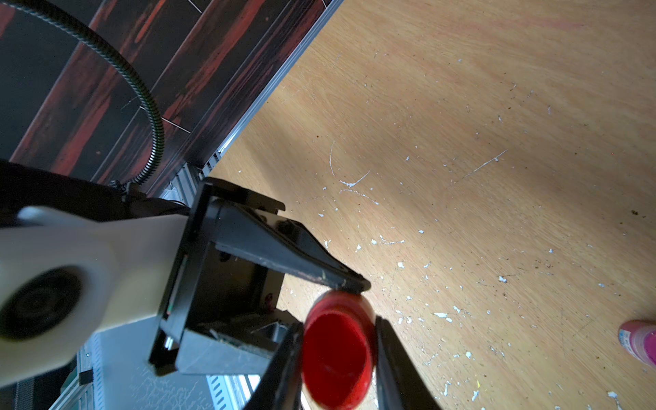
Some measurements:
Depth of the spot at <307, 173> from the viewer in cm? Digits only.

43.7

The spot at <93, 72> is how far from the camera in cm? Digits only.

43.3

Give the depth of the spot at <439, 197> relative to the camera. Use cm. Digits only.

31.9

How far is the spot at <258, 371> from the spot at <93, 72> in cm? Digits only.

61.2

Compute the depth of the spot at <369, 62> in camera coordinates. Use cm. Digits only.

42.8

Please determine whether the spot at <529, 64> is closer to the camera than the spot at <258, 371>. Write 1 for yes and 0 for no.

0

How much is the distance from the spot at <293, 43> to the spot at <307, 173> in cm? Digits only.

38.9

